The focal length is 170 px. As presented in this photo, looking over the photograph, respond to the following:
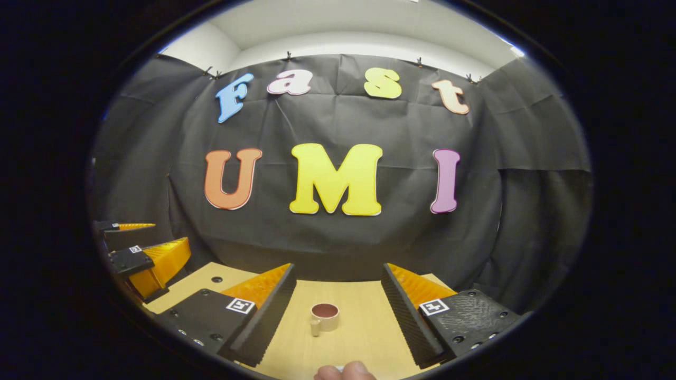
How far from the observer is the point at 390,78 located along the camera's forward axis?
0.665 m

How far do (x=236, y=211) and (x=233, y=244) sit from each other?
0.537ft

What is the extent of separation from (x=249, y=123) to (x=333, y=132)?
0.406m

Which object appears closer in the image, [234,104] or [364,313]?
[364,313]

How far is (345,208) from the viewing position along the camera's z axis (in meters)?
0.615

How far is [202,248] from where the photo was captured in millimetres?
610

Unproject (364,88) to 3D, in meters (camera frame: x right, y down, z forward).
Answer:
(0.121, -0.572, 0.659)

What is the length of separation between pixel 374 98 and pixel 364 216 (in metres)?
0.594

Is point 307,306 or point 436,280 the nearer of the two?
point 307,306

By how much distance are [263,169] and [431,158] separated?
0.694 meters

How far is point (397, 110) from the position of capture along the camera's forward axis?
650 millimetres

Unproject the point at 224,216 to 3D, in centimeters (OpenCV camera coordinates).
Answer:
(-49.2, 10.8, 60.4)

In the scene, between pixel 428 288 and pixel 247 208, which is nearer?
pixel 428 288

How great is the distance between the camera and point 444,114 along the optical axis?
645 millimetres

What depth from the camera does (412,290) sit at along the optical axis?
89 millimetres

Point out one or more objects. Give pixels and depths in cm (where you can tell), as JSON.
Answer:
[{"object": "cup", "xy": [324, 318], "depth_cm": 31.0}, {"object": "counter", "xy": [359, 338]}]

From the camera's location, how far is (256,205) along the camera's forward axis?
0.614m

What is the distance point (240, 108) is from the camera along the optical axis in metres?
0.658
